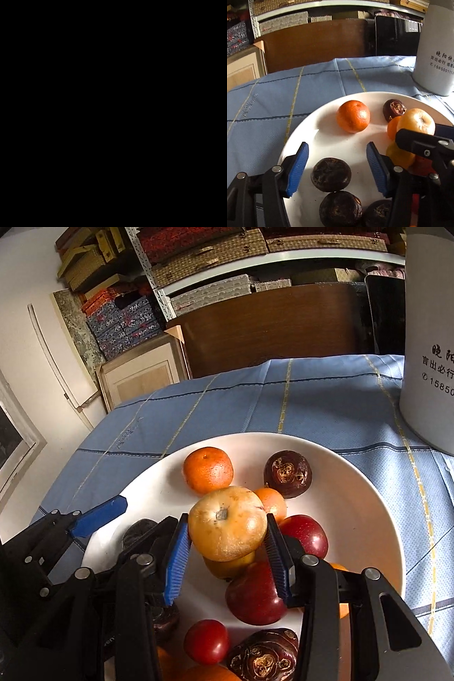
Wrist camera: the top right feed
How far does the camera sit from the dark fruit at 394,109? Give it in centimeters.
The depth is 18.2 centimeters.
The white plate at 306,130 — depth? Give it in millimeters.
It's about 159 millimeters away.
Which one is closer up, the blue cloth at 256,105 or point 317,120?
Point 317,120 is closer to the camera.
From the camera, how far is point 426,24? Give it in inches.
About 7.9 inches from the camera.
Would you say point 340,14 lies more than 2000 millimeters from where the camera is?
No.
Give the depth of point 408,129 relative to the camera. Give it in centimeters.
Roughly 10.2 centimeters.
